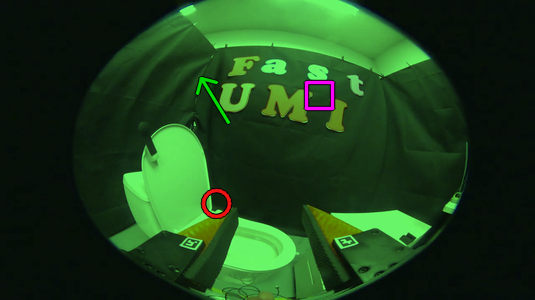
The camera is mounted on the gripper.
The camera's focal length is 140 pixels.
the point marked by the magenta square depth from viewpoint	38 inches
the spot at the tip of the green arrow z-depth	43 inches
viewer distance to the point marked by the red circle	48 inches
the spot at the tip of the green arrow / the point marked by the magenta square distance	47 inches
